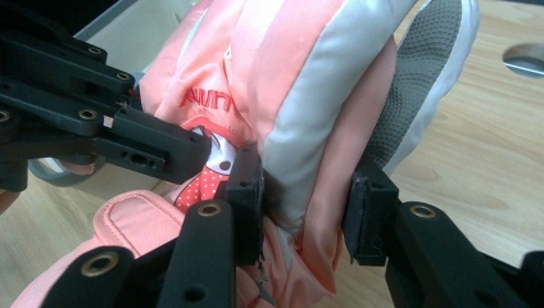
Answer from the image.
> Say the depth of the spot at (134, 226). Measure in cm.
8.1 centimeters.
> Say the depth of the spot at (308, 208). Measure in cm.
8.6 centimeters.
> Say the depth of the spot at (452, 204). Measure in cm.
22.4 centimeters.
